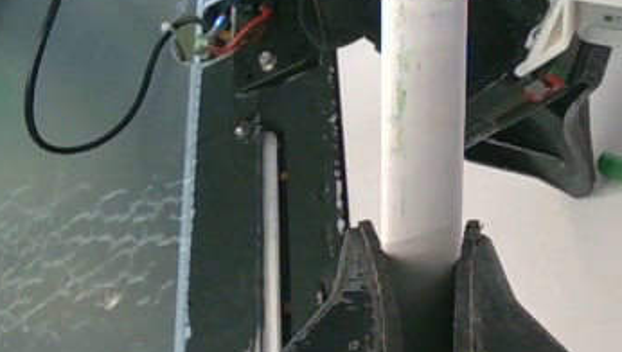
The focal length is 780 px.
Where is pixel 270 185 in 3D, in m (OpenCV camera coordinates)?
(-0.025, 0.006, 0.530)

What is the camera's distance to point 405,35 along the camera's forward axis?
113 millimetres

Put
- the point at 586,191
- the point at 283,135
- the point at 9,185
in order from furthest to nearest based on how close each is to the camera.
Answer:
1. the point at 9,185
2. the point at 283,135
3. the point at 586,191

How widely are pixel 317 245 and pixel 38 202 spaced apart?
0.292 m

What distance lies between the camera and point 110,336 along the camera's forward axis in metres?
0.552

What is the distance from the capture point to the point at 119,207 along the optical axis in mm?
610

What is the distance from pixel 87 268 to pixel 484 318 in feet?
1.759

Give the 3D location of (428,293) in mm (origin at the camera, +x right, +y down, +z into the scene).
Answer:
(17, 16, 108)

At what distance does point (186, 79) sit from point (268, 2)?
93 millimetres

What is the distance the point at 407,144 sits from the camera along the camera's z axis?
4.54 inches

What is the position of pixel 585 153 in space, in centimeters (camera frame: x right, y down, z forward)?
(13.2, -1.1, 35.9)

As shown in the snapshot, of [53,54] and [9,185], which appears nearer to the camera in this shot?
[9,185]

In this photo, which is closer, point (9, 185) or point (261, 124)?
point (261, 124)

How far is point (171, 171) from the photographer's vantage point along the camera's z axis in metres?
0.595

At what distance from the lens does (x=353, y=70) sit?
54.0 centimetres

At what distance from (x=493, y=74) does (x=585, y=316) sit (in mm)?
139

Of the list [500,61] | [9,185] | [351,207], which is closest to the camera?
[500,61]

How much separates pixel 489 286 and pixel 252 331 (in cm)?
38.6

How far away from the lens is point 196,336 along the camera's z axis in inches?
19.95

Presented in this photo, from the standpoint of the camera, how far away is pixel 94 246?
1.988 ft

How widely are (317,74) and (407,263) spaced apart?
0.445m

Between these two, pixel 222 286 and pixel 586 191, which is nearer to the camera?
pixel 586 191

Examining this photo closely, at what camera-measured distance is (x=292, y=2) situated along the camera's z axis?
593 millimetres
